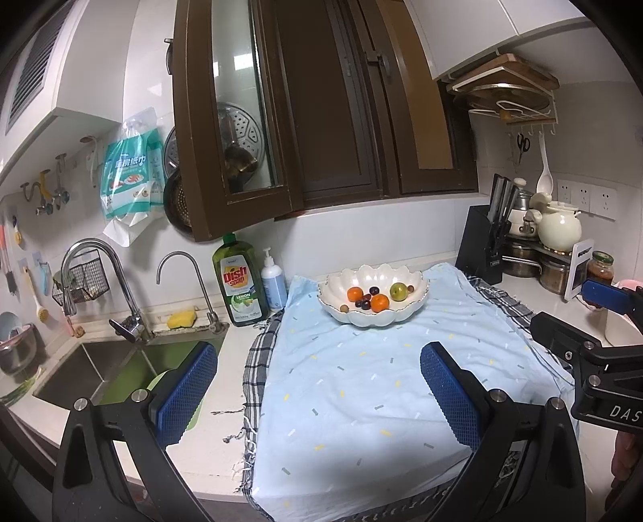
- distance from camera to the spot at pixel (x=318, y=431)?
- approx. 12.1 inches
- Can you tell how far the spot at pixel (x=421, y=399) is from the camera?
- approx. 13.0 inches
- Give me the depth of the spot at pixel (x=393, y=336).
- approx. 19.8 inches
- How far does the camera sit from the spot at pixel (x=366, y=436)?
- approx. 11.2 inches
- Do you think the spot at pixel (x=285, y=457) or the spot at pixel (x=462, y=284) is closer to the camera?
- the spot at pixel (x=285, y=457)
- What depth would a depth sensor at the camera report for the spot at pixel (x=458, y=243)?
- approx. 30.5 inches
